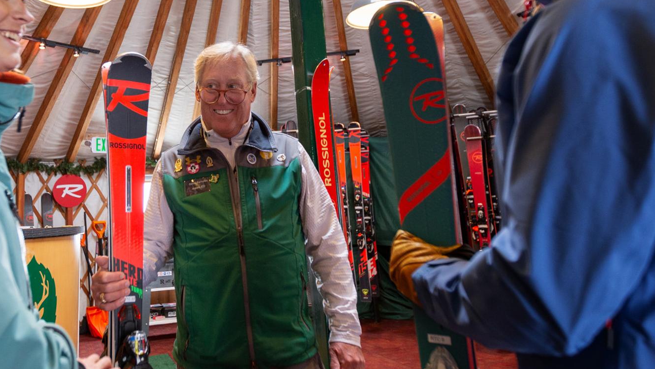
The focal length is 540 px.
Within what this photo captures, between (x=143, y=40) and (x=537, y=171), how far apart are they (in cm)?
600

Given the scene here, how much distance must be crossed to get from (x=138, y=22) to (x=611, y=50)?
19.0 ft

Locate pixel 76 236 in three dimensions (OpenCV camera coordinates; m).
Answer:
(-1.31, 0.28, 2.68)

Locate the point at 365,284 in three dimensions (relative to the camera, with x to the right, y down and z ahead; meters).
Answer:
(0.38, 1.11, 6.46)

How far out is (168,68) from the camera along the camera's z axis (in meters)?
6.43

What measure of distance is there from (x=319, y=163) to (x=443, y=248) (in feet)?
2.92

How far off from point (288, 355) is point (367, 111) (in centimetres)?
656

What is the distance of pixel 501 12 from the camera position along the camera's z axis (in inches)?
222

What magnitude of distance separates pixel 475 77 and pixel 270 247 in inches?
242

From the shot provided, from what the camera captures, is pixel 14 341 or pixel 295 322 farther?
pixel 295 322

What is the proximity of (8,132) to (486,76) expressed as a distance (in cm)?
606

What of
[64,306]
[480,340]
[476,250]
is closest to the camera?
[480,340]

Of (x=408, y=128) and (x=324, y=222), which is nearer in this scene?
(x=408, y=128)

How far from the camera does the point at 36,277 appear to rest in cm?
210

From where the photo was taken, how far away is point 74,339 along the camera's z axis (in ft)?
8.90

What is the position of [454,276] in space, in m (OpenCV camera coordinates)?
(0.17, 0.13, 0.83)

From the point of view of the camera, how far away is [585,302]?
64cm

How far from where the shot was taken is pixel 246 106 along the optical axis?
1718 mm

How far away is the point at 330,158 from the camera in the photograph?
82.3 inches

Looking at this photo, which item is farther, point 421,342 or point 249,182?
point 249,182

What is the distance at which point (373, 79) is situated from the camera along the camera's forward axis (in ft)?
23.8

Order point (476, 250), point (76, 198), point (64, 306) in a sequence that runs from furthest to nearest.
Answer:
point (76, 198) → point (64, 306) → point (476, 250)

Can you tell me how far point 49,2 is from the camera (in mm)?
2972
